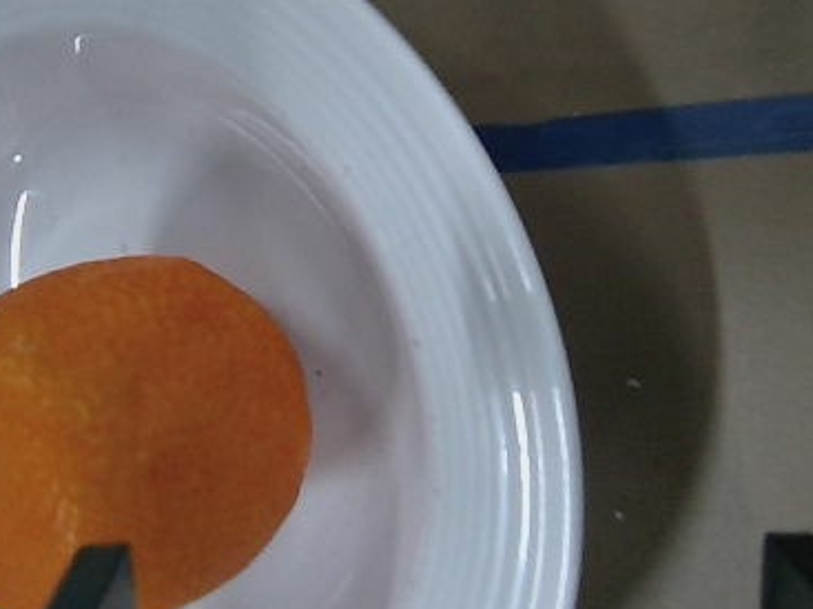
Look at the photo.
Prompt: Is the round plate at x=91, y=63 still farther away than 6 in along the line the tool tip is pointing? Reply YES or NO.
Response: NO.

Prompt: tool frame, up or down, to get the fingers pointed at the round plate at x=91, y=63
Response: Up.

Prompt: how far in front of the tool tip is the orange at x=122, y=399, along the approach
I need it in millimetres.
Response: 19 mm.

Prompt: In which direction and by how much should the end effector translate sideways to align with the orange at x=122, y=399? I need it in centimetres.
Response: Left by 5.4 cm.

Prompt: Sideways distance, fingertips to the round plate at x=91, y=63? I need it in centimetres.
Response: Left by 7.0 cm.

